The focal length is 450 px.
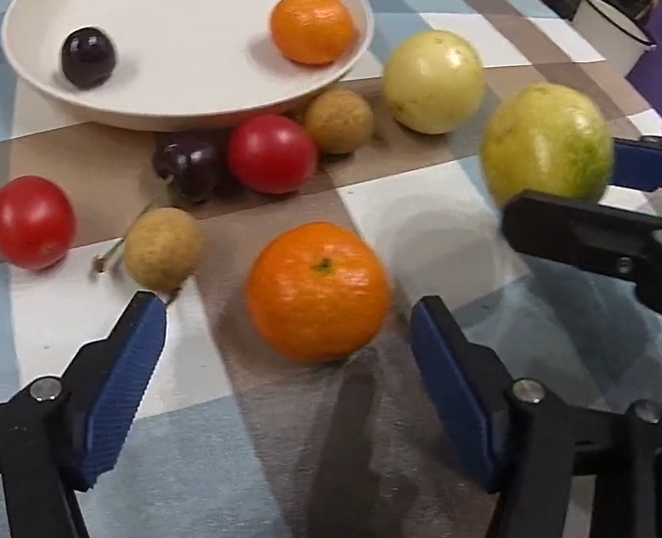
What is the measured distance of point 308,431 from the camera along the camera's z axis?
13.4 cm

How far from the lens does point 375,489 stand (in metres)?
0.128

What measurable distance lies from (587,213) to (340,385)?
0.297 ft

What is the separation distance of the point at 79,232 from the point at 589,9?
134.4cm

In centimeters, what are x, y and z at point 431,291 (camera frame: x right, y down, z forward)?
(3.8, 0.9, 16.8)

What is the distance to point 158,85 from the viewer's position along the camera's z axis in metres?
0.185

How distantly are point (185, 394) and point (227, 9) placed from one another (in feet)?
0.714

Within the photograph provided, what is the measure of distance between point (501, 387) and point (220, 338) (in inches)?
3.60

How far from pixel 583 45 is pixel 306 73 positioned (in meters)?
0.303

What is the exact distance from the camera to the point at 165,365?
13.3cm

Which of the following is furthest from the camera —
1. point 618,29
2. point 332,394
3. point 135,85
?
point 618,29

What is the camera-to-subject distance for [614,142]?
14.1cm

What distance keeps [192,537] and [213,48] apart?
0.722 ft

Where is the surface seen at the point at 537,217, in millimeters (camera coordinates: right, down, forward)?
(56, -12, 112)

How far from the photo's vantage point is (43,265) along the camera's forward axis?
128 mm

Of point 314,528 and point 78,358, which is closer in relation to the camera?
point 78,358

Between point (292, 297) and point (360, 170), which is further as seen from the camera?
point (360, 170)

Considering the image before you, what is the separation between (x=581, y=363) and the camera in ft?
0.543

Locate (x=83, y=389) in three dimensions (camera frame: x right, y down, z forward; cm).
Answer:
(-4.6, 2.5, 7.4)

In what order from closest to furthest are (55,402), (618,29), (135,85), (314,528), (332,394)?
1. (55,402)
2. (314,528)
3. (332,394)
4. (135,85)
5. (618,29)

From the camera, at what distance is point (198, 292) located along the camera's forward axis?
14.8 cm

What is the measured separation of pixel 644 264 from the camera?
9.1 cm

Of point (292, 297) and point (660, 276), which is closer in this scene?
point (660, 276)
